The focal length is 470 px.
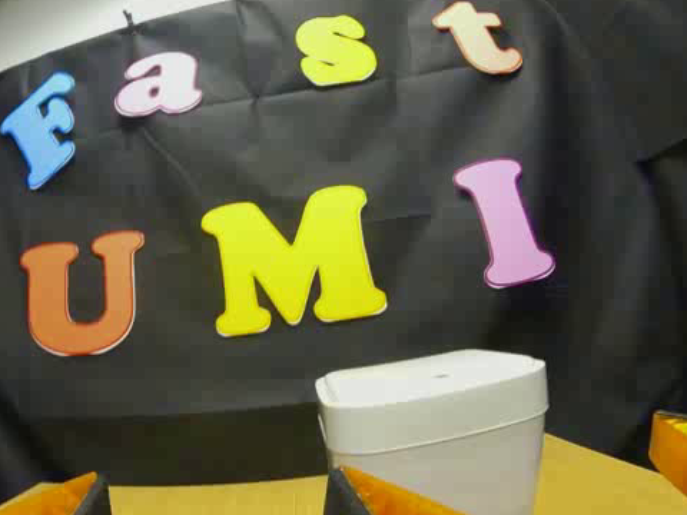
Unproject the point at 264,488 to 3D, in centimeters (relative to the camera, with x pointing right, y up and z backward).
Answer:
(-11.2, -44.2, -67.4)

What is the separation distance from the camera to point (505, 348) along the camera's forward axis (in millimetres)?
866

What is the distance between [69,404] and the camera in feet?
2.411

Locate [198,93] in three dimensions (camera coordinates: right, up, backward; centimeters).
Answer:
(-30.7, 42.9, -94.0)

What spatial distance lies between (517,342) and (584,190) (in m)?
0.394

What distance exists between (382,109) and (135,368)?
0.809 meters

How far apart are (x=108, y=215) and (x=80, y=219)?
0.209 feet

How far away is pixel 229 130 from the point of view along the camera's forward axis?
92.3cm

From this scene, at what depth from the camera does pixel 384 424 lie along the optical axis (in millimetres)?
298

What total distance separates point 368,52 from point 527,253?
2.072 ft

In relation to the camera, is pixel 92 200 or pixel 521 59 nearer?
pixel 92 200

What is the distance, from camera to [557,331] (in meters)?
0.866

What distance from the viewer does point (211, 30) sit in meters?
0.996

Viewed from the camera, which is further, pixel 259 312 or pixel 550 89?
pixel 550 89

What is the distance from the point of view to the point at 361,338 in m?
0.836

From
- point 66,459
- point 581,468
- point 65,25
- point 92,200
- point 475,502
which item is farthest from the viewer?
point 65,25

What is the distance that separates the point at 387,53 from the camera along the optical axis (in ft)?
3.319

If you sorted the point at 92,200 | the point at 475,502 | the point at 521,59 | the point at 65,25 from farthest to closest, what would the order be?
the point at 65,25 > the point at 521,59 > the point at 92,200 > the point at 475,502

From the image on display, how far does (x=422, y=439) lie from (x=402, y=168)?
734 mm

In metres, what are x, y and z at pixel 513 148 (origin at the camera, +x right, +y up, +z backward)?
(0.385, 0.269, -0.937)

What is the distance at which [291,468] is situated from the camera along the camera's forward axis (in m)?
0.751

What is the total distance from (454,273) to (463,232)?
0.097m
